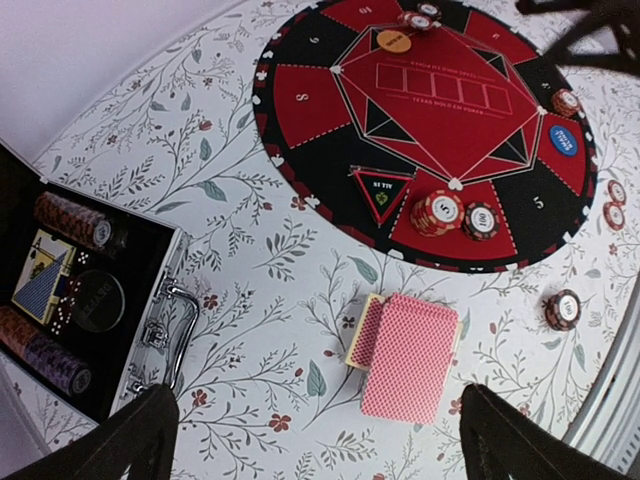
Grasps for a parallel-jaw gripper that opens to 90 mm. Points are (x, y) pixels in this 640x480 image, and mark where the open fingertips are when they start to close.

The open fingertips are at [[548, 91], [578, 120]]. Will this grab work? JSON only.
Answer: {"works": true}

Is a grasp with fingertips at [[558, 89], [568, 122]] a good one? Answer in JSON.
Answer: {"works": true}

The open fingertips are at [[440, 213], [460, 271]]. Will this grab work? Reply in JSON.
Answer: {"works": false, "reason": "finger_hits_object"}

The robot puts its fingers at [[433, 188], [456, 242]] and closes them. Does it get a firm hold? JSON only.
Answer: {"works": true}

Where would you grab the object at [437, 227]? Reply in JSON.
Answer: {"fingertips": [[423, 191], [445, 246]]}

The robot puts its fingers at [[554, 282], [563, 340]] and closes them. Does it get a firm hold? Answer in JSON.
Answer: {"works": true}

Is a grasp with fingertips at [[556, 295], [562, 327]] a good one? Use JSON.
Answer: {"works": false, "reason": "too_narrow"}

